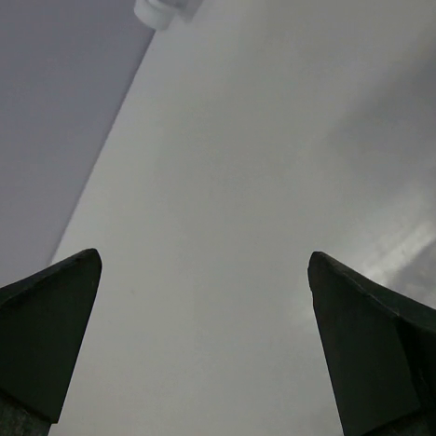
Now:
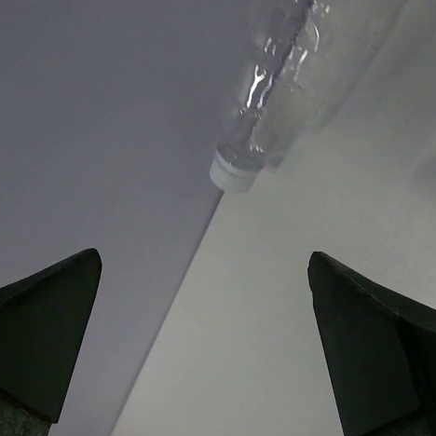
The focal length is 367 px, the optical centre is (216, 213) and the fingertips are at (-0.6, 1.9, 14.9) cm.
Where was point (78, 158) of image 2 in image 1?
out of view
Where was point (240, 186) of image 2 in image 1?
[160, 20]
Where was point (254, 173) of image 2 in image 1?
[173, 9]
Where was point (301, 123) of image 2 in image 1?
out of view
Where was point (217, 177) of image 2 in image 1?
[141, 9]
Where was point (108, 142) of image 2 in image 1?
out of view
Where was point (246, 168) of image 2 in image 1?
[166, 1]
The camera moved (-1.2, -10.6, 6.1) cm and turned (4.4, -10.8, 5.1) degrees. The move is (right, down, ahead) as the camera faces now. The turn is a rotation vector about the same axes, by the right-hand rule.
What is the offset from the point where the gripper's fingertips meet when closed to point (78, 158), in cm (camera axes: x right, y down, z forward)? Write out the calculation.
In image 1: out of view, so can't triangulate
Depth ≈ 18.9 cm
Right of the camera = (x − centre x) × depth ÷ focal length = (78 − 216) × 18.9 ÷ 367 = -7.1 cm
Down from the camera = (y − centre y) × depth ÷ focal length = (158 − 213) × 18.9 ÷ 367 = -2.8 cm
Offset = (right, down, depth) − fingertips = (-7.1, -2.8, 18.9) − (-0.6, 1.9, 14.9) = (-6.5, -4.7, 4.0) cm
Would closing now pinch that exact spot? no
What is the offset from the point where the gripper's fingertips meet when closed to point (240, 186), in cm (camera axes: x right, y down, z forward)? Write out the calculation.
In image 1: (160, 20)
Lens distortion: small
Without the rotation = (160, 20) rotated by (-4.4, 10.8, -5.1) degrees = (215, 60)
Disparity in y = 60 − 186 = -126 px
Pixels from centre = 60 − 213 = -153 px
Depth = (focal length × move down − pixels from centre × move ahead) ÷ disparity = (367 × (-10.6) − (-153) × 6.1) ÷ (-126) = (-3890.2 − (-933.3)) ÷ (-126) = -2956.9 ÷ (-126) = 23.5 cm
Right of the camera = (x − centre x) × depth ÷ focal length = (240 − 216) × 23.5 ÷ 367 = 1.5 cm
Down from the camera = (y − centre y) × depth ÷ focal length = (186 − 213) × 23.5 ÷ 367 = -1.7 cm
Offset = (right, down, depth) − fingertips = (1.5, -1.7, 23.5) − (-0.6, 1.9, 14.9) = (2.1, -3.6, 8.6) cm
Would closing now pinch that exact spot? no
